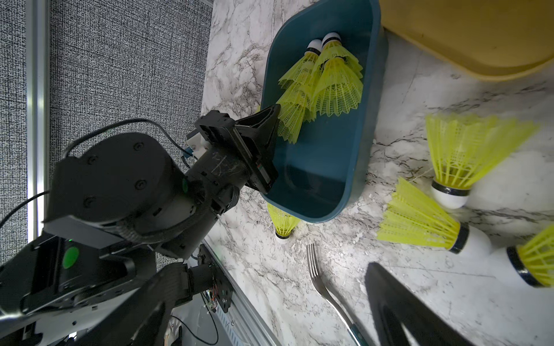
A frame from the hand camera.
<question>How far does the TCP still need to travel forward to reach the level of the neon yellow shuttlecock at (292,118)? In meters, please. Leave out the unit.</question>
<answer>0.205</answer>
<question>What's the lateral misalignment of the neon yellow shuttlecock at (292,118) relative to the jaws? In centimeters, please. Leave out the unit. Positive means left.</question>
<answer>-2.9</answer>
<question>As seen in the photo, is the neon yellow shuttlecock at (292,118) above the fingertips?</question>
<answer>yes</answer>
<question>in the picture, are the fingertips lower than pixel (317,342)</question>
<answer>no</answer>
